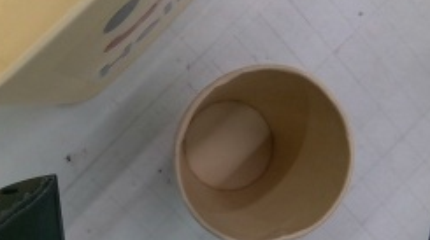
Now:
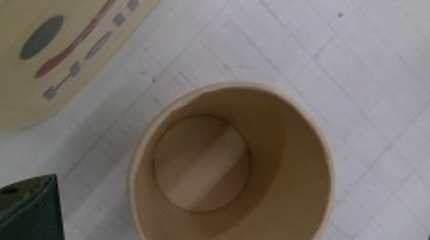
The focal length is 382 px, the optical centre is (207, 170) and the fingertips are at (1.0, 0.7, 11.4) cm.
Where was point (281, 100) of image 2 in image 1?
[310, 82]
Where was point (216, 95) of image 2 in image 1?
[251, 76]
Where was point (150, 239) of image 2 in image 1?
[190, 200]
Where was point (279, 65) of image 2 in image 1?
[303, 58]
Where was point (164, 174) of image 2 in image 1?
[193, 153]
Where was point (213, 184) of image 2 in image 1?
[238, 164]
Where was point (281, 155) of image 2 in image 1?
[304, 137]
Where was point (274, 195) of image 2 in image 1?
[296, 173]
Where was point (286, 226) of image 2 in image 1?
[308, 198]
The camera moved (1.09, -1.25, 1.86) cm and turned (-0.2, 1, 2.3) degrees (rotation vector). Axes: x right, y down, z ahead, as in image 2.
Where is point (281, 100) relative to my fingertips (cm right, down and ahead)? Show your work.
Match in image 1: (310, 82)
Lens distortion: small
With the camera's turn undone = (310, 82) rotated by (0.2, -1, -2.3) degrees = (299, 77)
Parallax in y = 77 - 100 = -23 px
Pixels from centre = 77 - 170 = -93 px
Depth = (focal length · move down - pixels from centre · move ahead) / parallax = (382 · (-1.25) - (-93) · 1.86) / (-23) = (-477.5 - (-172.98)) / (-23) = -304.52 / (-23) = 13.2 cm
Right of the camera = (x - centre x) · depth / focal length = (281 - 207) · 13.2 / 382 = 2.6 cm
Down from the camera = (y - centre y) · depth / focal length = (100 - 170) · 13.2 / 382 = -2.4 cm
Offset = (right, down, depth) - fingertips = (2.6, -2.4, 13.2) - (1.0, 0.7, 11.4) = (1.6, -3.1, 1.8) cm
Between the fingers? no
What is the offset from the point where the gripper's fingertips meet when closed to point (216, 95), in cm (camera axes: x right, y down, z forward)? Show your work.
Match in image 1: (251, 76)
Lens distortion: small
With the camera's turn undone = (251, 76) rotated by (0.2, -1, -2.3) degrees = (240, 73)
Parallax in x = 240 - 216 = 24 px
Pixels from centre = 240 - 207 = 33 px
Depth = (focal length · move right - pixels from centre · move ahead) / parallax = (382 · 1.09 - 33 · 1.86) / 24 = (416.38 - 61.38) / 24 = 355 / 24 = 14.8 cm
Right of the camera = (x - centre x) · depth / focal length = (216 - 207) · 14.8 / 382 = 0.3 cm
Down from the camera = (y - centre y) · depth / focal length = (95 - 170) · 14.8 / 382 = -2.9 cm
Offset = (right, down, depth) - fingertips = (0.3, -2.9, 14.8) - (1.0, 0.7, 11.4) = (-0.7, -3.6, 3.4) cm
Between the fingers? no
